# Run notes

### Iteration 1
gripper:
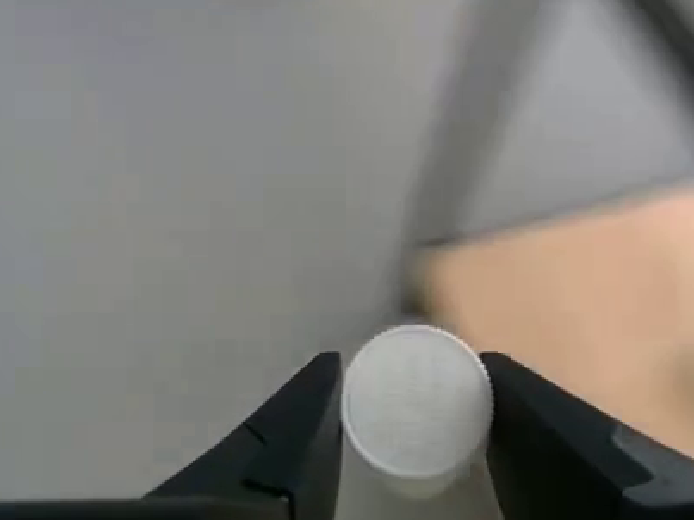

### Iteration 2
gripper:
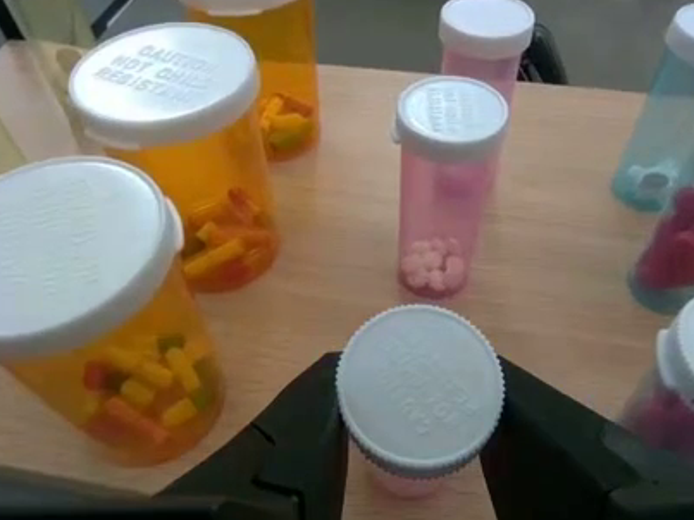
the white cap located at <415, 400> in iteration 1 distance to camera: 9 cm
